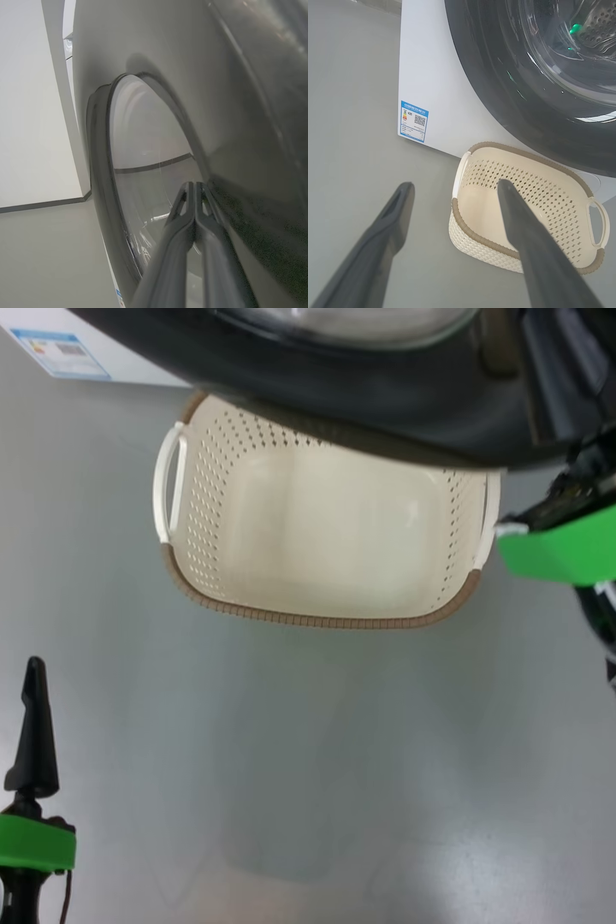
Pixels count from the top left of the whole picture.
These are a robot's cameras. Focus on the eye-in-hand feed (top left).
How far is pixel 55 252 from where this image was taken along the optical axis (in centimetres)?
96.1

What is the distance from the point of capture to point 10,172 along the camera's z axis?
4.388 ft

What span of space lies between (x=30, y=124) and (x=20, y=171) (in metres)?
0.29

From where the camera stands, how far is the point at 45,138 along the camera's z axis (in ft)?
4.21

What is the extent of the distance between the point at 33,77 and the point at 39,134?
307mm

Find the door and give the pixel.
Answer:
(278, 171)

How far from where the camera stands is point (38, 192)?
1378mm

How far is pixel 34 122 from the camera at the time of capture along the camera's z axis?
126.1 cm

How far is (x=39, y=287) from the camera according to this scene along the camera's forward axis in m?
0.77

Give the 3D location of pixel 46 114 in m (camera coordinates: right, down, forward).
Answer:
(-0.578, -0.219, 1.240)

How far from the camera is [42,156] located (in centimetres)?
131.2

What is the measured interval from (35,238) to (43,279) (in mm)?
331

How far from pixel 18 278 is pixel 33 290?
0.11m

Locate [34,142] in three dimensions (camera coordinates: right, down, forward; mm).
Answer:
(-665, -64, 1292)

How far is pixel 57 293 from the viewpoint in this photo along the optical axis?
723mm
